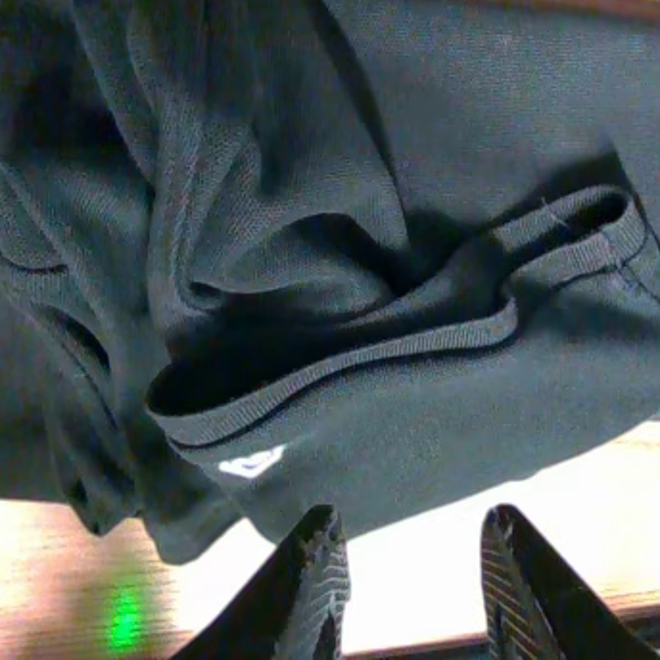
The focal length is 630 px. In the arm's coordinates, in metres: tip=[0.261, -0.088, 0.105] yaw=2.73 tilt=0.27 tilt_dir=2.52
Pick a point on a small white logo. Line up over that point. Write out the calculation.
Small white logo: pixel (246, 467)
Spot straight below the gripper: (333, 297)
Gap right in the picture ≈ -0.028 m
Gap up in the picture ≈ -0.047 m
Picture right, in the arm's axes = (cos(yaw), sin(yaw)) = (cos(2.73), sin(2.73)) = (-0.916, 0.400)
Picture up, in the arm's axes = (-sin(yaw), cos(yaw)) = (-0.400, -0.916)
Move = gap right · picture right + gap up · picture up = -0.028 · (-0.916, 0.400) + (-0.047) · (-0.400, -0.916) = (0.044, 0.032) m
New position = tip + move = (0.261, -0.088) + (0.044, 0.032) = (0.305, -0.056) m
Distance to move = √(0.044² + 0.032²) = 0.054 m
Lined up to begin with (within 0.02 m)? 0.054 ≥ 0.02, so no
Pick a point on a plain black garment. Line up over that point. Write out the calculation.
Plain black garment: pixel (400, 236)
Spot straight below the gripper: (333, 297)
Gap right in the picture ≈ 0.020 m
Gap up in the picture ≈ 0.012 m
Picture right, in the arm's axes = (cos(yaw), sin(yaw)) = (cos(2.73), sin(2.73)) = (-0.916, 0.400)
Picture up, in the arm's axes = (-sin(yaw), cos(yaw)) = (-0.400, -0.916)
Move = gap right · picture right + gap up · picture up = 0.020 · (-0.916, 0.400) + 0.012 · (-0.400, -0.916) = (-0.023, -0.003) m
New position = tip + move = (0.261, -0.088) + (-0.023, -0.003) = (0.238, -0.091) m
Distance to move = √((-0.023)² + (-0.003)²) = 0.023 m
Lined up to begin with (within 0.02 m)? 0.023 ≥ 0.02, so no
